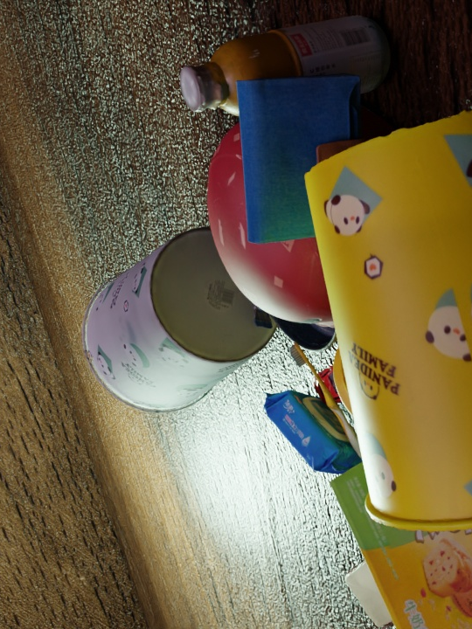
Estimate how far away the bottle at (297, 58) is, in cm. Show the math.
Edge pixels: (179, 86), (390, 50)
True size ≈ 18.4 cm
Size in the image = √((390 − 179)² + (86 − 50)²) = 214 px
Focal length ≈ 800 px
Depth = focal length × true size / size in the image = 800 × 18.4 / 214 = 68.8 cm
